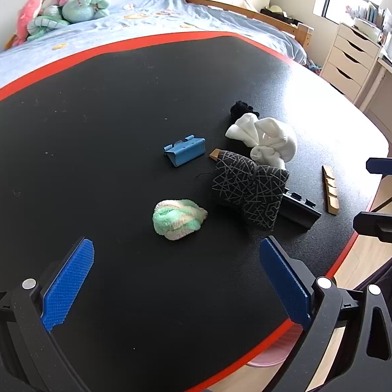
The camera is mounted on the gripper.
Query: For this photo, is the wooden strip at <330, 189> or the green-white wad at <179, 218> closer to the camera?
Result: the green-white wad
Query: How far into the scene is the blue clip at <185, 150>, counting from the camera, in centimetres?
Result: about 16.7 centimetres
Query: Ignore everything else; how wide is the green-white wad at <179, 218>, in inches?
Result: about 1.0 inches
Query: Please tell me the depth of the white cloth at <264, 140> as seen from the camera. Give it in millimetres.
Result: about 153 millimetres
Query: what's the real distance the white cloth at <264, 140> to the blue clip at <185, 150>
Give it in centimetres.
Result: about 6.6 centimetres
